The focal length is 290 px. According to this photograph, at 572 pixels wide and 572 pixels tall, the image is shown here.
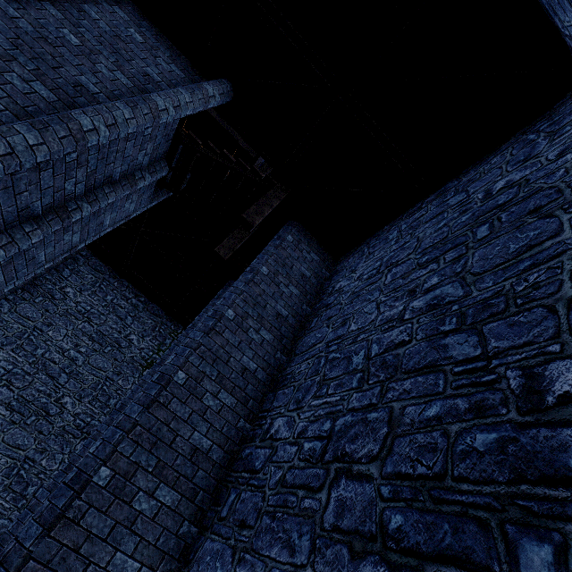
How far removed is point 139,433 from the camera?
4.01 m

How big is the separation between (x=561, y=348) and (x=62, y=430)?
14.9 meters

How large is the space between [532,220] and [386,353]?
2229 mm

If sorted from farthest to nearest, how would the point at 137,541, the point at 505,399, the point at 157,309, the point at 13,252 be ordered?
1. the point at 157,309
2. the point at 13,252
3. the point at 137,541
4. the point at 505,399

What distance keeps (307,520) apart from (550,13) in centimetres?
724

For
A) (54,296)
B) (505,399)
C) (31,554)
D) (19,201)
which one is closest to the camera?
(505,399)

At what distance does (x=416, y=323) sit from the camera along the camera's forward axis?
11.5ft

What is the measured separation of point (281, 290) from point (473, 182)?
168 inches

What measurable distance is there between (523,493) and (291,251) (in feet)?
20.8

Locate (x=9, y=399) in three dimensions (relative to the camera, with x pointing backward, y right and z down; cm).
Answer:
(-1064, -1029, 421)

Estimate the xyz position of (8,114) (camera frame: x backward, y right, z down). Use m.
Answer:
(-3.81, -3.70, -2.28)

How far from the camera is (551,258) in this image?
2.67 m

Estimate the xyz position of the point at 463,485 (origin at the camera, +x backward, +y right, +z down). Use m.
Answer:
(-1.92, 1.19, 1.34)

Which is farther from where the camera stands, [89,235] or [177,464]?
[89,235]

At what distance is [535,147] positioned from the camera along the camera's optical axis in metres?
4.30

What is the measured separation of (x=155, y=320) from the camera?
14.9 meters

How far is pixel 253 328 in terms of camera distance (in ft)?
19.1

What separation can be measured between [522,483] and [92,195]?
6.60 metres

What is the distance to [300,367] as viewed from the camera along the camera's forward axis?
5137 mm

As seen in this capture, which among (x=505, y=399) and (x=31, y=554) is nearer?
(x=505, y=399)

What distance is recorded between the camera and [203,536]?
12.3 ft

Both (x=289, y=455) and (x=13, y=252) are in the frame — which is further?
(x=13, y=252)

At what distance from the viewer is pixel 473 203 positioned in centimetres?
457
